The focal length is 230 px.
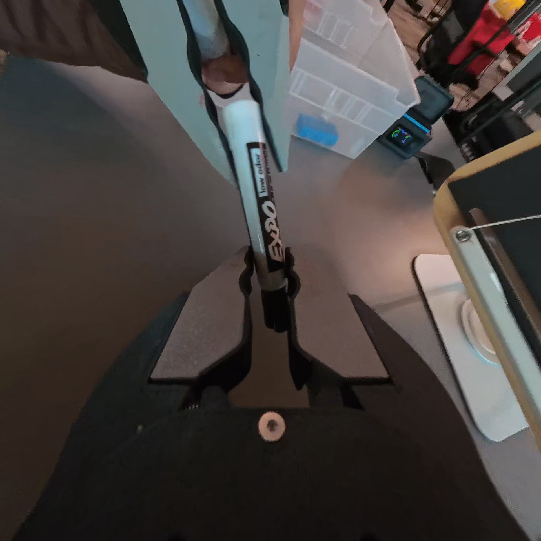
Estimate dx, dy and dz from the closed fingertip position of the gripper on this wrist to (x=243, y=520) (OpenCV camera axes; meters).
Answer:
(-0.004, 0.056, -0.115)

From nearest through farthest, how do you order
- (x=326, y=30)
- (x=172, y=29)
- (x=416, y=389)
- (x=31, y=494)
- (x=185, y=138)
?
(x=416, y=389)
(x=172, y=29)
(x=31, y=494)
(x=185, y=138)
(x=326, y=30)

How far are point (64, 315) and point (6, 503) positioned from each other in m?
0.10

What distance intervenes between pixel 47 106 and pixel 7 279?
0.558 ft

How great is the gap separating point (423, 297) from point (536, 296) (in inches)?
4.45

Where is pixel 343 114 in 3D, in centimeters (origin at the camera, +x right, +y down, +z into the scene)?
(9.4, -20.0, 29.1)

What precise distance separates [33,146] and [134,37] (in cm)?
16.6

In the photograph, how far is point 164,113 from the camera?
0.26 metres

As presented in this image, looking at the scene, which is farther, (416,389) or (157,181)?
(157,181)

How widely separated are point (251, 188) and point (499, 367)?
1.283 feet

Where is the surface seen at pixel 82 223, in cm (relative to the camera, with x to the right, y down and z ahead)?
(-15.4, -3.9, 18.6)

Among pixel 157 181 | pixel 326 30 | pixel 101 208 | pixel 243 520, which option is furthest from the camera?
pixel 326 30

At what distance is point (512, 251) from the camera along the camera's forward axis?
201mm

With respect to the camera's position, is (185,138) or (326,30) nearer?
(185,138)

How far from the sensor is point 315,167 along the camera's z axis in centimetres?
31.9

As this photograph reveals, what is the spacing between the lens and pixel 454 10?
1.78 m

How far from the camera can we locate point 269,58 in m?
0.10

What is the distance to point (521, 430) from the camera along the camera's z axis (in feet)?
0.89

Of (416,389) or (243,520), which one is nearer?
(243,520)

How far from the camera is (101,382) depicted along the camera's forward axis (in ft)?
0.20

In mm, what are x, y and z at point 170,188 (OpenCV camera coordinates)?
(-99, -81, 226)

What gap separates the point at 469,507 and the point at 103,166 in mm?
288

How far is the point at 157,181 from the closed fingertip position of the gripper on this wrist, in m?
0.15

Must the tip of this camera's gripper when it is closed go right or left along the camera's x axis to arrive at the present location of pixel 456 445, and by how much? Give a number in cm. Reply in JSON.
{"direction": "right", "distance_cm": 4.2}

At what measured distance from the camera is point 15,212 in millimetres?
171

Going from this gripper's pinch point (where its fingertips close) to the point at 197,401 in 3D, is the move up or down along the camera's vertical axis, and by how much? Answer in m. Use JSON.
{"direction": "down", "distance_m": 0.051}

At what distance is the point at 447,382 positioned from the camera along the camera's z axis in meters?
0.26
